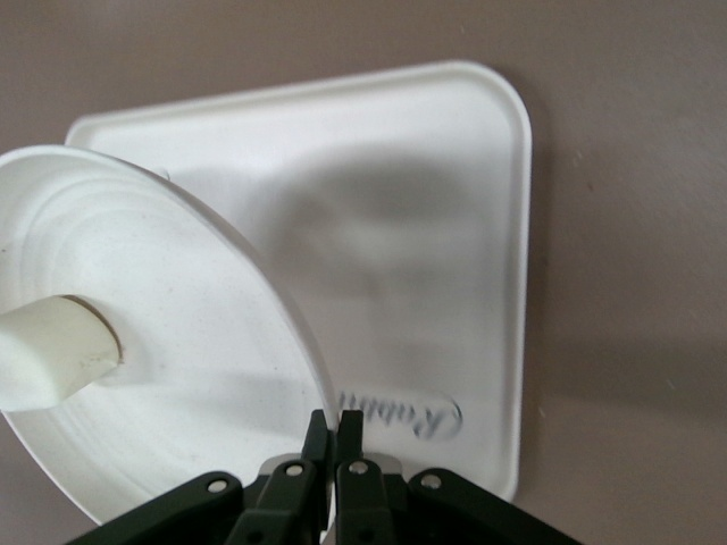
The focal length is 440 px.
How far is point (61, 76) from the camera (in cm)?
30.9
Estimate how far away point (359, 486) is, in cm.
10.9
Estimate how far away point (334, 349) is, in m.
0.254
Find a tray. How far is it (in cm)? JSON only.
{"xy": [454, 227], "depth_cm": 20.8}
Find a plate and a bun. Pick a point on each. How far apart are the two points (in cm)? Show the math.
Plate: pixel (193, 341), depth ≈ 18.9 cm
Bun: pixel (52, 353), depth ≈ 17.8 cm
Offset in the image plane ≈ 5.4 cm
Depth offset = 18.9 - 17.8 = 1.1 cm
Straight-line distance = √(offset in the image plane² + depth offset²) = √(5.4² + 1.1²) = 5.5 cm
